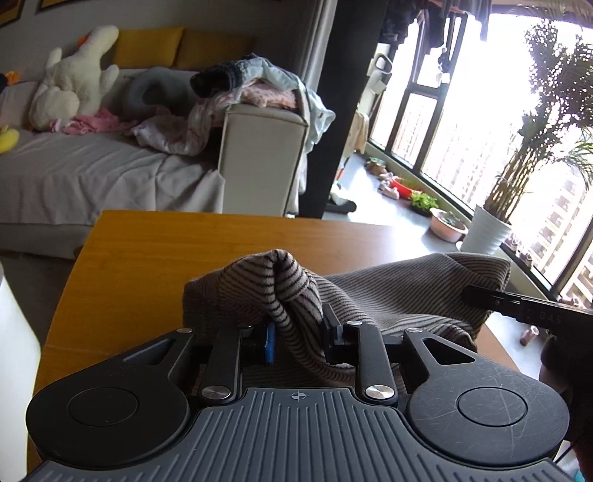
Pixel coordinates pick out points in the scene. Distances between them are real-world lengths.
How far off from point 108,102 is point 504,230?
2.311 metres

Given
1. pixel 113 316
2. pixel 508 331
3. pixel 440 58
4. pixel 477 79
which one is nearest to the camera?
pixel 113 316

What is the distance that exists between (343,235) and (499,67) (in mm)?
2489

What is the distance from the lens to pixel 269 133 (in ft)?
2.402

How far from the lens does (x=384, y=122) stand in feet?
11.272

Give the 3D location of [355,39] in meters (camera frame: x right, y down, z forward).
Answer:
(0.271, -0.964, 1.020)

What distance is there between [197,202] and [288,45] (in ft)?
3.382

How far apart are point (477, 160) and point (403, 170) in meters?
0.915

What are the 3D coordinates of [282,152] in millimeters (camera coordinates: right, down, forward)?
(-44, -266, 774)

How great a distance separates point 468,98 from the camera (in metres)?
2.007

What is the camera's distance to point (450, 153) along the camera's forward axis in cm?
235.5

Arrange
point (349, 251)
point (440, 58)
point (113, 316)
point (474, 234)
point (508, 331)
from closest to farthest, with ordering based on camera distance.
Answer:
point (113, 316), point (349, 251), point (508, 331), point (474, 234), point (440, 58)

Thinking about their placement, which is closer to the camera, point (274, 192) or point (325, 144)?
point (274, 192)

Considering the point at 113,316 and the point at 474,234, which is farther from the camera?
the point at 474,234

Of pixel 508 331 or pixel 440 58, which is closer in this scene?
pixel 508 331

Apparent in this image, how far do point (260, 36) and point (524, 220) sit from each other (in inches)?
83.24

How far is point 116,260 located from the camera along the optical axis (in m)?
0.295

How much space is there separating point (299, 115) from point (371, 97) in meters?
3.382

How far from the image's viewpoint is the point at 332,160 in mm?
1387

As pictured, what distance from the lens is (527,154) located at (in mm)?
1270

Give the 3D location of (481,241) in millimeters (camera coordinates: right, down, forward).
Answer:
(1212, -22, 1546)

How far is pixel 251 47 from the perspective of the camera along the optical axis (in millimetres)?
1173

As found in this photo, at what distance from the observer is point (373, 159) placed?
3.078m
